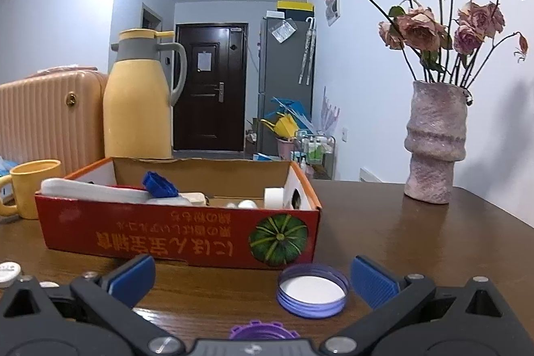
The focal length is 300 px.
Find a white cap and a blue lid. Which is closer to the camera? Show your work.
White cap: at (5, 273), depth ≈ 22.9 cm
Blue lid: at (155, 183), depth ≈ 38.1 cm
Comparison: 22.9 < 38.1
Closer: white cap
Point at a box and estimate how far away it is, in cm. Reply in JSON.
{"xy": [216, 234], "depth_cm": 29.4}
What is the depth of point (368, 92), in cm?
146.6
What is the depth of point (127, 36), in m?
0.488
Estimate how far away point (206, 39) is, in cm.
438.1
